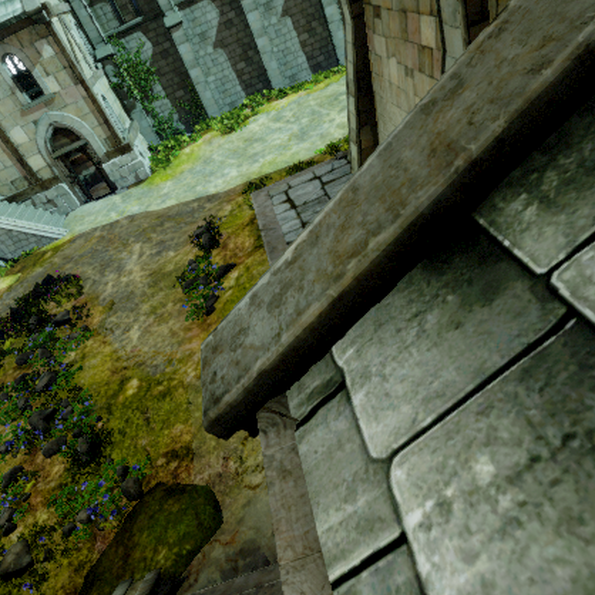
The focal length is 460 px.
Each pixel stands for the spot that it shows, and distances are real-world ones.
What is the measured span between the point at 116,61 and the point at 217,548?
23.0 m

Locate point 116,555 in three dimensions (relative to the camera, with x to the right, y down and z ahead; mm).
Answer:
(-2935, 4170, 7281)

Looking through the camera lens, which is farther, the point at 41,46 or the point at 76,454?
the point at 41,46

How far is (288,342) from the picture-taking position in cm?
188

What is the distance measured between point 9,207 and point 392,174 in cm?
2344

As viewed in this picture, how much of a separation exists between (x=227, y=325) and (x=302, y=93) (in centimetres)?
2230

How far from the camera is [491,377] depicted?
1.37 metres

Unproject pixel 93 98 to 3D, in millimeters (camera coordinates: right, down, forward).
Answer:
(-8757, -8486, 19292)

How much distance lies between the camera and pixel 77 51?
775 inches

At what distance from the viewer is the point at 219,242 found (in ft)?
46.3

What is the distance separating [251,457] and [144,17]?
2241 centimetres

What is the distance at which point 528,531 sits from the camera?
1.10 m

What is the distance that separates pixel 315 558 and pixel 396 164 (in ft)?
4.94

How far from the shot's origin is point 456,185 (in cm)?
160

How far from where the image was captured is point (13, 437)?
1037 centimetres

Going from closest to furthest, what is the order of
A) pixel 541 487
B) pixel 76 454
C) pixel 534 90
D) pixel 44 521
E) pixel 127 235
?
pixel 541 487 < pixel 534 90 < pixel 44 521 < pixel 76 454 < pixel 127 235

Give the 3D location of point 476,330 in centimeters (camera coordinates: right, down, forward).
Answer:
(57, 11, 148)

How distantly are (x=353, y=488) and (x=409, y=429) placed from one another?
0.29 meters

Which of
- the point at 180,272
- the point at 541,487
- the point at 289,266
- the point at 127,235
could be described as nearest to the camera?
the point at 541,487

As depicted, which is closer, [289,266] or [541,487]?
[541,487]

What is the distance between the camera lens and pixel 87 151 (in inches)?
879

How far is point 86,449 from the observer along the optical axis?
30.0ft

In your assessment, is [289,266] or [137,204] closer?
[289,266]
